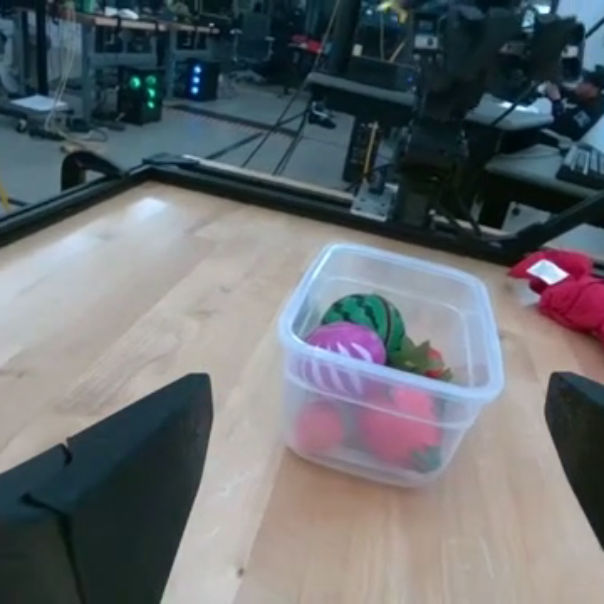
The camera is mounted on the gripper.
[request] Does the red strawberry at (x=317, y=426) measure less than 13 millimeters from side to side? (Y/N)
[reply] N
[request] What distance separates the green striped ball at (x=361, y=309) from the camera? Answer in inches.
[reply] 14.9 inches
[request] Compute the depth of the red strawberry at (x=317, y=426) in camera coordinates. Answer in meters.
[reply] 0.301 meters
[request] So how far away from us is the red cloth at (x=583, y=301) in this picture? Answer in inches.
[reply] 22.2 inches
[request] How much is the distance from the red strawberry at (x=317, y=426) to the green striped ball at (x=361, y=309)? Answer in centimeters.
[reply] 10.4 centimeters
